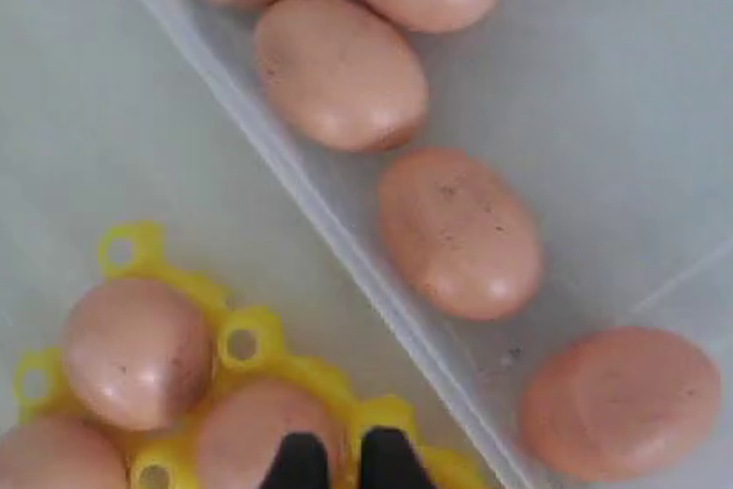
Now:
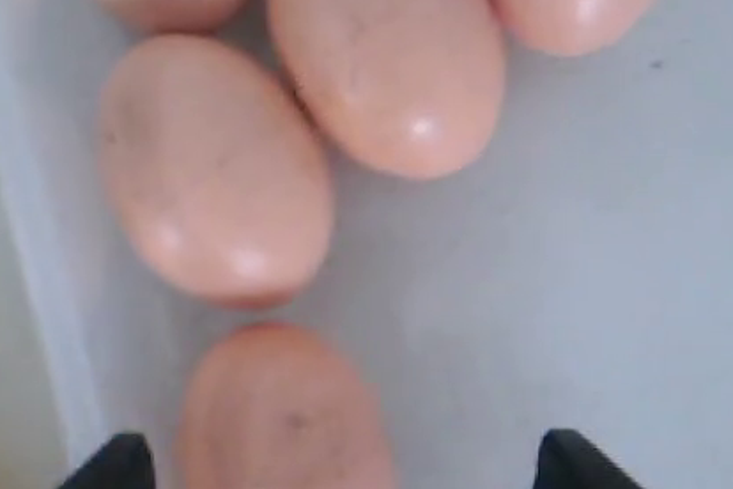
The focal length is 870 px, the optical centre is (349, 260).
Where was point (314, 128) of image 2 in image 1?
[385, 22]
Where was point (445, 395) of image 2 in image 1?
[542, 164]
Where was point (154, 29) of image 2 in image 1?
[269, 5]
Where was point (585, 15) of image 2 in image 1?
out of view
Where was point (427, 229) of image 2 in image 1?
[485, 62]
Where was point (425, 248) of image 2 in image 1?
[490, 75]
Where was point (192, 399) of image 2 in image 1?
[381, 208]
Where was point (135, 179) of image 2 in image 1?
[296, 91]
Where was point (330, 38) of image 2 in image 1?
out of view
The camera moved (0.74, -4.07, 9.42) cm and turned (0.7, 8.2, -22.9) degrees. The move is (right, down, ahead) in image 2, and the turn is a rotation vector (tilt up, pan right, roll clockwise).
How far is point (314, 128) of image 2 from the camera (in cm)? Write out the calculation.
Same point in image 1: (385, 22)
Lens distortion: small
Without the rotation = (385, 22) rotated by (-0.7, -8.2, 22.9) degrees = (351, 42)
Parallax in y = 42 - 128 = -86 px
Pixels from centre = 42 - 260 = -218 px
Depth = (focal length · move down - pixels from centre · move ahead) / parallax = (870 · (-4.07) - (-218) · 9.42) / (-86) = (-3540.9 - (-2053.56)) / (-86) = -1487.34 / (-86) = 17.3 cm
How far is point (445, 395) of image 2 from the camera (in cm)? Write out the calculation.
Same point in image 1: (542, 164)
Lens distortion: small
Without the rotation = (542, 164) rotated by (-0.7, -8.2, 22.9) degrees = (437, 233)
Parallax in y = 233 - 395 = -162 px
Pixels from centre = 233 - 260 = -27 px
Depth = (focal length · move down - pixels from centre · move ahead) / parallax = (870 · (-4.07) - (-27) · 9.42) / (-162) = (-3540.9 - (-254.34)) / (-162) = -3286.56 / (-162) = 20.3 cm
